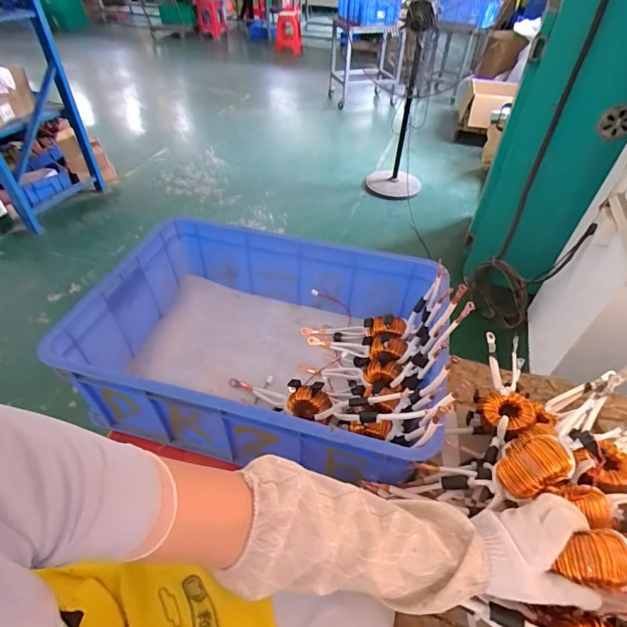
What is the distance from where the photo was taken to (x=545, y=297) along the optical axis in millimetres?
1515

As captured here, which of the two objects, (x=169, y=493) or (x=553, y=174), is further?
(x=553, y=174)

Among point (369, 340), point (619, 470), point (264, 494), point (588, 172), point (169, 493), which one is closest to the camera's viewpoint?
point (169, 493)

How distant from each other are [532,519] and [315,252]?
56.1cm

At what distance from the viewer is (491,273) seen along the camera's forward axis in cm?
167.3

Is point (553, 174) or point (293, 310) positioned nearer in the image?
point (293, 310)

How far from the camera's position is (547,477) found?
0.43 m

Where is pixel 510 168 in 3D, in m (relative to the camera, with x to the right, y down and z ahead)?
(0.826, -0.609, 1.622)

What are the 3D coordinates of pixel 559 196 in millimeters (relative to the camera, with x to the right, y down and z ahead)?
(935, -443, 1466)

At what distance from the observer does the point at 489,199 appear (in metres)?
1.74

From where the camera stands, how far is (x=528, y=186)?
1.48 m

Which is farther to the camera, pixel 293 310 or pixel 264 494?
pixel 293 310

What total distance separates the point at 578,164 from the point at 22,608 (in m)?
1.76

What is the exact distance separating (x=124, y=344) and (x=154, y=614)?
17.93 inches

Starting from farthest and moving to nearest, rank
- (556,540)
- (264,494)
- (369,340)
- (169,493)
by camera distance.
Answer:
(369,340)
(556,540)
(264,494)
(169,493)

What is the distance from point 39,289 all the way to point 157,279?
4.817 feet

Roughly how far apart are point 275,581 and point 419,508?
17.3cm

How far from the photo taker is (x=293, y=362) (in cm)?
80.2

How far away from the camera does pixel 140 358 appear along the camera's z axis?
77.9 centimetres

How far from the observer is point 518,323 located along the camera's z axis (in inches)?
66.49

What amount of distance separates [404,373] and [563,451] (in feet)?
0.92

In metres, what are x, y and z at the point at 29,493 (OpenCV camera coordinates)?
(-0.142, 0.091, 0.194)

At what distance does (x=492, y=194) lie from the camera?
1.73m
